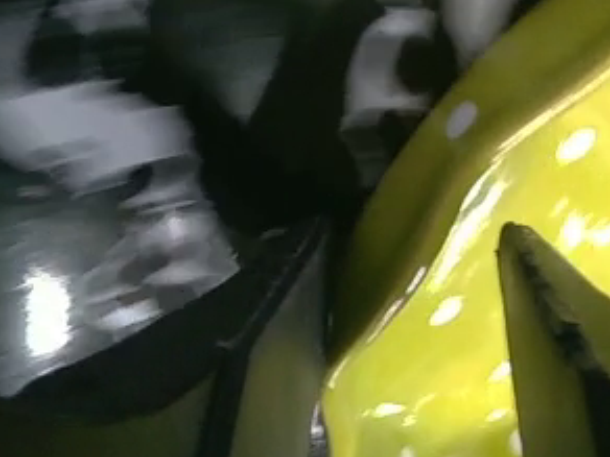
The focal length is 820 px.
between the spot at pixel (573, 230) and the spot at pixel (222, 230) which is further from camera
The spot at pixel (573, 230)
How much distance separates the camera from the spot at pixel (464, 34)?
Around 130 mm
Is the spot at pixel (370, 380) at less than 70 mm from the camera? Write 1 for yes and 0 for no.
0
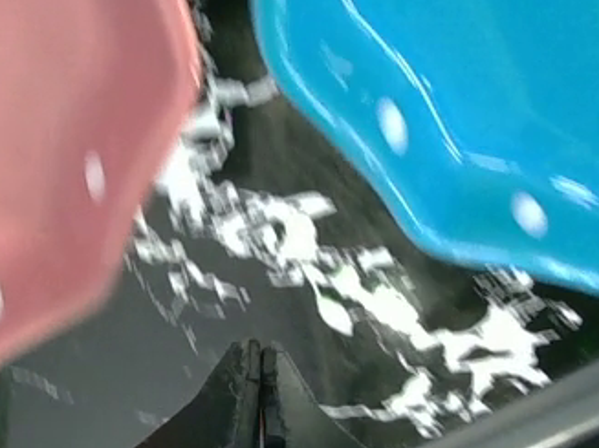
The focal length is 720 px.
between the spot at pixel (76, 388) and the spot at pixel (517, 436) which is further from camera
The spot at pixel (517, 436)
How much distance separates the camera from the spot at pixel (427, 97)?
Around 134 mm
Is the spot at pixel (460, 251) at less than 60 mm from the camera? Write 1 for yes and 0 for no.
0
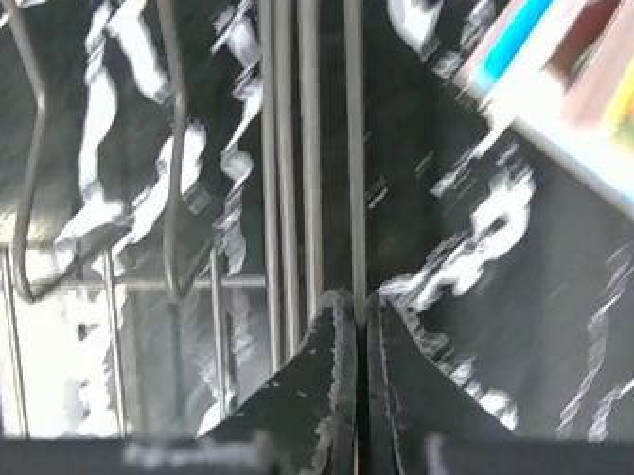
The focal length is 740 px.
between the spot at pixel (311, 426) and the spot at pixel (557, 192) which is further from camera
The spot at pixel (557, 192)
How much distance separates the camera from the spot at pixel (513, 150)?
Around 239 mm
Is the spot at pixel (205, 243) at less than 200 mm from the camera? Write 1 for yes and 0 for no.
0
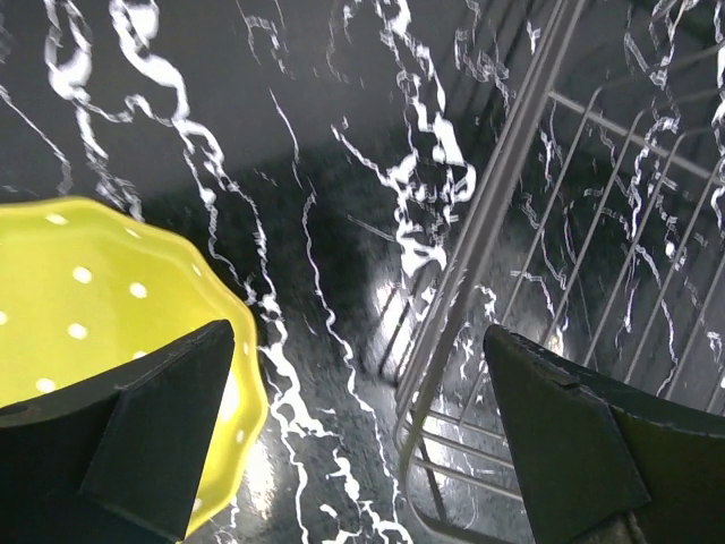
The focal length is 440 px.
between the spot at pixel (111, 286) and the spot at pixel (694, 269) which is further from camera
The spot at pixel (694, 269)
How much distance separates the camera from the spot at pixel (341, 119)?
Around 251 mm
Is the spot at pixel (97, 387) at less than 50 mm from the camera? Write 1 for yes and 0 for no.
0
